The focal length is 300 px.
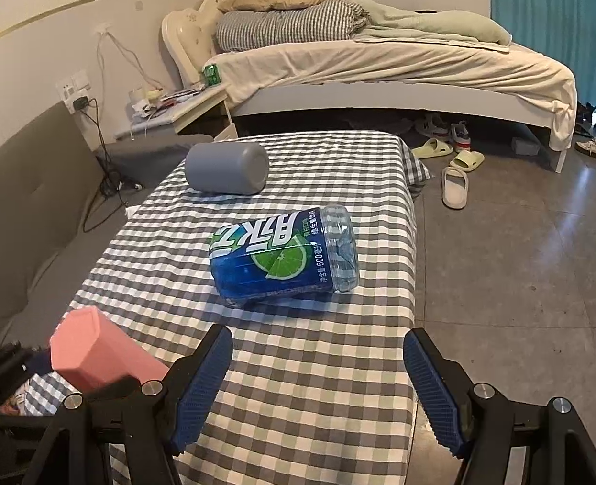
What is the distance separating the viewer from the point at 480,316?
0.717 metres

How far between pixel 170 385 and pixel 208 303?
0.647 ft

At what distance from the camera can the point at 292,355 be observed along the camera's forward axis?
0.700 ft

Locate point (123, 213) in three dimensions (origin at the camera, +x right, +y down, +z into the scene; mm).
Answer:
(-577, -99, 849)

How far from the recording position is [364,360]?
0.654 feet

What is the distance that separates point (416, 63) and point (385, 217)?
118.2 centimetres

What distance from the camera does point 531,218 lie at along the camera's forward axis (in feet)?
3.098

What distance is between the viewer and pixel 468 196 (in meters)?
1.105

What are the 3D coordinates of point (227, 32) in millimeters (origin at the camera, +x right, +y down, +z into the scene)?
(-438, -1237, 1383)

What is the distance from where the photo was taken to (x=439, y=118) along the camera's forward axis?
4.664 feet

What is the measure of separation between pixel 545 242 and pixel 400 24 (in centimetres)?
148.2

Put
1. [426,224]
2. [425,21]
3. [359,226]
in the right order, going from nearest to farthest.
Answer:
[359,226] < [426,224] < [425,21]

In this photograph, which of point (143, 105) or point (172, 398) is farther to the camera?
point (143, 105)

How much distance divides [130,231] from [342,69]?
124.9 centimetres

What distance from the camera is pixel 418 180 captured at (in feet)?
1.584

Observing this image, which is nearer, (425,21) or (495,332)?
(495,332)

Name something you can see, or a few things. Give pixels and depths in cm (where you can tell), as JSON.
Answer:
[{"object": "checked tablecloth", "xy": [300, 410], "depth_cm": 18.0}, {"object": "grey cylinder", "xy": [227, 168], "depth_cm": 35.5}, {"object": "bed", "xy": [391, 70], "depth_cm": 113.8}, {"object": "cup", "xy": [99, 352], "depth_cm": 13.5}, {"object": "grey sofa", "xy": [8, 228]}]

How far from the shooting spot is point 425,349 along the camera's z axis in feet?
0.295
